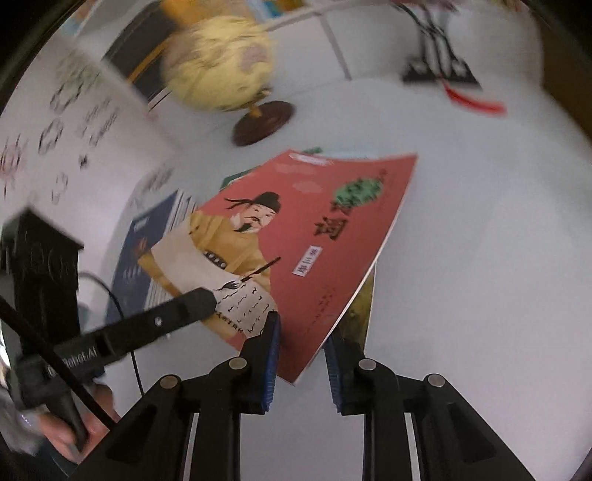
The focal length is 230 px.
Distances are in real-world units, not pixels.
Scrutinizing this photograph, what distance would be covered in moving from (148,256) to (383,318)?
0.635ft

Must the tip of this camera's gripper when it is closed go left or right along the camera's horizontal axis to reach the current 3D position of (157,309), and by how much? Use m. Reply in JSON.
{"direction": "left", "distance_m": 0.082}

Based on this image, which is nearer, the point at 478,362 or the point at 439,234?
the point at 478,362

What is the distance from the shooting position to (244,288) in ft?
0.48

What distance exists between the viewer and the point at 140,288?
10.05 inches

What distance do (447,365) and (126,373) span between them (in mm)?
451

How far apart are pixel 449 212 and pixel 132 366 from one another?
1.585 ft

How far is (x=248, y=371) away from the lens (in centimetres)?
7.5

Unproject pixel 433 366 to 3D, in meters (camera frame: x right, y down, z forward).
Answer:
(0.100, 0.078, 0.136)

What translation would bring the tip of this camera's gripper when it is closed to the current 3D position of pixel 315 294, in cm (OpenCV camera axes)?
(0.8, -1.8, -0.2)

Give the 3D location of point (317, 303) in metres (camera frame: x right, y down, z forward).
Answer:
(0.010, 0.023, 0.124)

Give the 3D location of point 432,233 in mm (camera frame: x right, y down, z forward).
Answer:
(119, -25, 177)

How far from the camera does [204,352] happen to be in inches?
8.88

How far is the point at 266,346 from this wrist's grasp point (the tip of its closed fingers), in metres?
0.04

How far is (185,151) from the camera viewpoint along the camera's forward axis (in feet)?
1.74

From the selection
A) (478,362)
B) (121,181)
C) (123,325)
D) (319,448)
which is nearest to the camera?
(123,325)

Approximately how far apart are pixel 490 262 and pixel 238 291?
20.4 centimetres

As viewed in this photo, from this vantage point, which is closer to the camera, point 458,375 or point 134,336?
point 134,336

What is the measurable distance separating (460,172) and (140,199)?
2.442ft

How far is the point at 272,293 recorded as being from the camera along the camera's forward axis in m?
0.14

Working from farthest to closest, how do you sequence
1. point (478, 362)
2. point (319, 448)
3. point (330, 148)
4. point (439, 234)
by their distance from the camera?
point (330, 148)
point (439, 234)
point (319, 448)
point (478, 362)

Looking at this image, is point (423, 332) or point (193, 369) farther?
point (193, 369)

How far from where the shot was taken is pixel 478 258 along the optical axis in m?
0.15

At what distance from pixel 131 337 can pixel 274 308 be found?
0.08m

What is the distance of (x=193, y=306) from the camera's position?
12.4 centimetres

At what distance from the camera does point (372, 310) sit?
17.4cm

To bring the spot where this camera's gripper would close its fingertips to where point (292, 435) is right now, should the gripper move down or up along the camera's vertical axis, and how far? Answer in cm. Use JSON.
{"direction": "down", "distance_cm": 11.2}
